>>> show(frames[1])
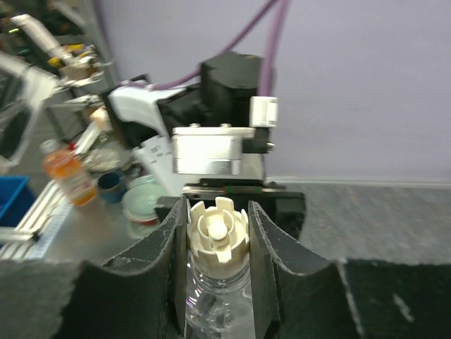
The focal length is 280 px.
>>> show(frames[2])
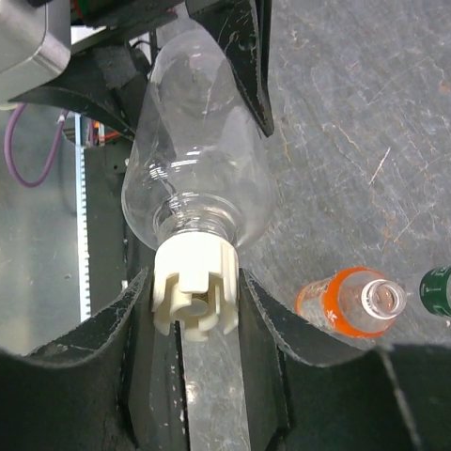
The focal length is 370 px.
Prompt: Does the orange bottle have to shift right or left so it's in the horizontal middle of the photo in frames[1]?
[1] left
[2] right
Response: [2]

